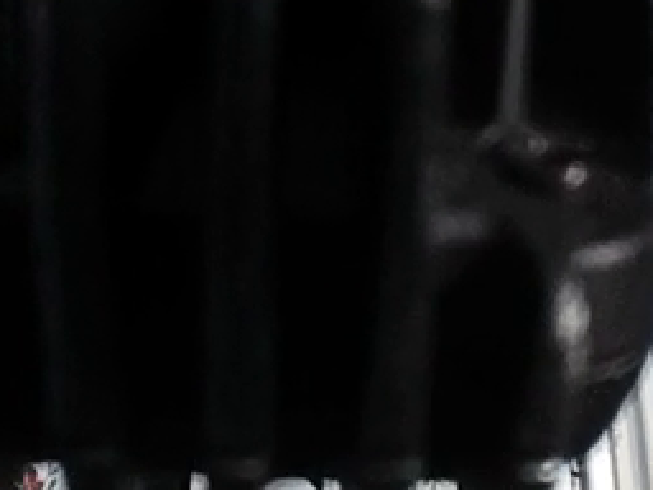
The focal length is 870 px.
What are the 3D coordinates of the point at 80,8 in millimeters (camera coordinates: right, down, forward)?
(-9, -9, 30)

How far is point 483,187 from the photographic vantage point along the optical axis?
0.104ft

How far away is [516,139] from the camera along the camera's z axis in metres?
0.035

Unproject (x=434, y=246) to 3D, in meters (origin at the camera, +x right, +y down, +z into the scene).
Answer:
(0.004, 0.000, 0.030)

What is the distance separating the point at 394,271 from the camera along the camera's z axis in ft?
0.096

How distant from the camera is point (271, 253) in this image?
0.030m

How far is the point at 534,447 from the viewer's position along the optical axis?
0.031m

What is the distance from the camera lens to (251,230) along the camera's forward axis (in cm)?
3.0

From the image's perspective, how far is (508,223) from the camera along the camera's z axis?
0.031 metres

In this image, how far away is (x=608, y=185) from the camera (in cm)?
3.4

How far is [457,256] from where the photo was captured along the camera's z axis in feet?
0.099

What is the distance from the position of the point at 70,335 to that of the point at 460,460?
15mm

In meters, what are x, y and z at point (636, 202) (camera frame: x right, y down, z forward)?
(0.013, -0.001, 0.034)
